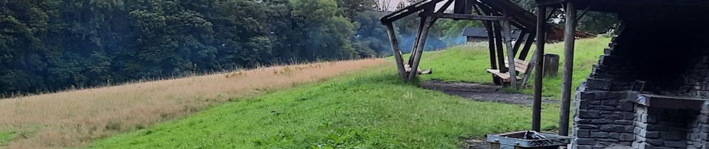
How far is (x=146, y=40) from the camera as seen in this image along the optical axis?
54.8 m

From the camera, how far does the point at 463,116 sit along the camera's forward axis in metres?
12.8

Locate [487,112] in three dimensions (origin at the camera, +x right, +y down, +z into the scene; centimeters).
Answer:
(236, 68, 1370)

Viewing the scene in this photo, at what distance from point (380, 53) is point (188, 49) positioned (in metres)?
24.4

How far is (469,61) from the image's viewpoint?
27.0 metres

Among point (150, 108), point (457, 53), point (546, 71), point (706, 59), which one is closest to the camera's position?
point (706, 59)

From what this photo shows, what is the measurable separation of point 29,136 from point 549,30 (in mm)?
11367

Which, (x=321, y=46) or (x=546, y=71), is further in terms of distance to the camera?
(x=321, y=46)

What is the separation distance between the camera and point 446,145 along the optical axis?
30.9 ft

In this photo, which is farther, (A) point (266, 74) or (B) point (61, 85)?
(B) point (61, 85)

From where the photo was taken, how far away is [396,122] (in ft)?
36.6

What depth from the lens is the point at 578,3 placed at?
8.77 meters

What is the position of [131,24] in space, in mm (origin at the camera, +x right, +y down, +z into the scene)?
(-15822, -3577, 54742)

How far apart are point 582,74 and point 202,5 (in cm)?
4057

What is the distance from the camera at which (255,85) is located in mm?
20845

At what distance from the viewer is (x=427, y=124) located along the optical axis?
37.1 feet

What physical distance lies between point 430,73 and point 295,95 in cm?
658

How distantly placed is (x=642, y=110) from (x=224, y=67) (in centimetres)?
5080

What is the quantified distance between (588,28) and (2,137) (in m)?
24.1

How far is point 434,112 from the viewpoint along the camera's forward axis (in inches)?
509

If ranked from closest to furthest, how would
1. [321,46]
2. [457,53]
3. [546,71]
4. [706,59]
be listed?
[706,59] < [546,71] < [457,53] < [321,46]

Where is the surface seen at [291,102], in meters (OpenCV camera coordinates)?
(-1.26, 0.56, 15.45)

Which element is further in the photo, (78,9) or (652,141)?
(78,9)
